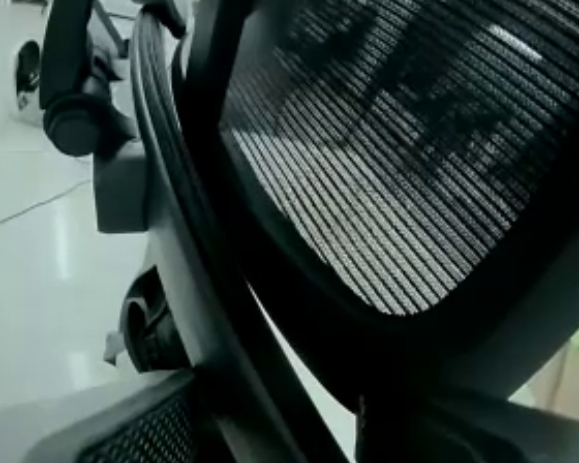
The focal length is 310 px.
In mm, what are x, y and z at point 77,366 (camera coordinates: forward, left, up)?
(840, 670, -440)

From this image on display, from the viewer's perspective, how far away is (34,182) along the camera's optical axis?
1157 mm

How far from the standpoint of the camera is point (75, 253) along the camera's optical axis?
3.531 feet

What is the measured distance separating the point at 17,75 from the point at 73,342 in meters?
1.335

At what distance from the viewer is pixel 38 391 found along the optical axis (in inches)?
28.68

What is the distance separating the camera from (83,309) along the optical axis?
0.964m

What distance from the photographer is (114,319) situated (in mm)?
987

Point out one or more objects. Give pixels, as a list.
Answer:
- frame bar (232,333)

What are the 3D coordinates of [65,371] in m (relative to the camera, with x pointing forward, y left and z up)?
(0.811, 0.699, -0.448)

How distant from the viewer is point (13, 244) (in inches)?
37.68

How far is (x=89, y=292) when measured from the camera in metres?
1.011

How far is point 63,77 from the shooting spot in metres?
0.133

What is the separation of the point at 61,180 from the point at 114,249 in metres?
0.469
